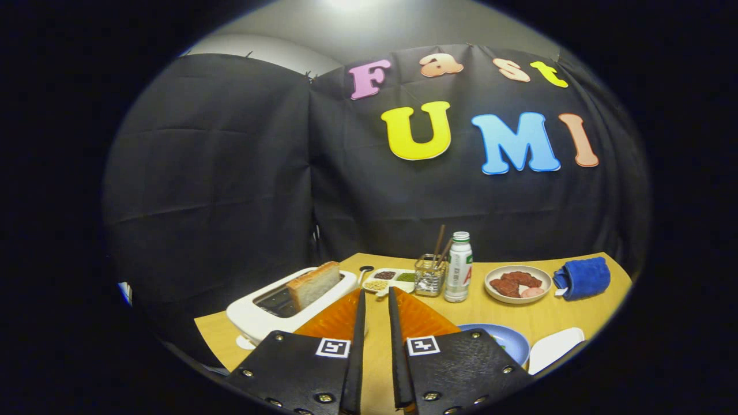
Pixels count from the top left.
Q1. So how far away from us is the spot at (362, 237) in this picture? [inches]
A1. 36.2in

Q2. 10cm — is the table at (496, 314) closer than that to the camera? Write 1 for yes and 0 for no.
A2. 0

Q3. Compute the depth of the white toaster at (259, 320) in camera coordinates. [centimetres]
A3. 14.7cm

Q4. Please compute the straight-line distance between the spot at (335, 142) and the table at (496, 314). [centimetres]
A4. 106.5cm

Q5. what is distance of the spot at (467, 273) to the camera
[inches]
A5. 14.9in

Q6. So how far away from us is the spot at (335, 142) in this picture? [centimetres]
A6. 93.3cm

